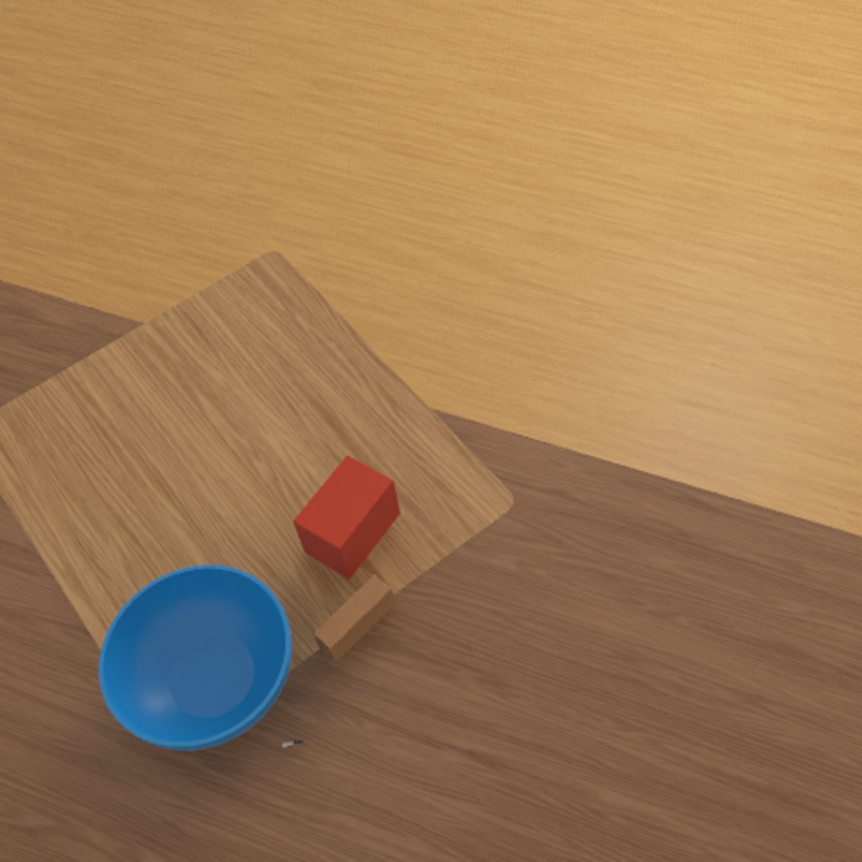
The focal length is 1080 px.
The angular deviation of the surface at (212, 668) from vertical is 90 degrees.
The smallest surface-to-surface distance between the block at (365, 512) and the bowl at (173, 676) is 63 mm.
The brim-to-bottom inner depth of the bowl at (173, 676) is 60 mm.
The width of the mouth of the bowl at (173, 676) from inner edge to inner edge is 161 mm.
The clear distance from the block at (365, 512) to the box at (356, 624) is 28 mm.
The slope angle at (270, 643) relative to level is 44 degrees.
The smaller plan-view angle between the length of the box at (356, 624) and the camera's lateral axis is 46 degrees.
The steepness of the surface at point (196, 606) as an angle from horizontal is 47 degrees.
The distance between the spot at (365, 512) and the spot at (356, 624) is 104 mm.
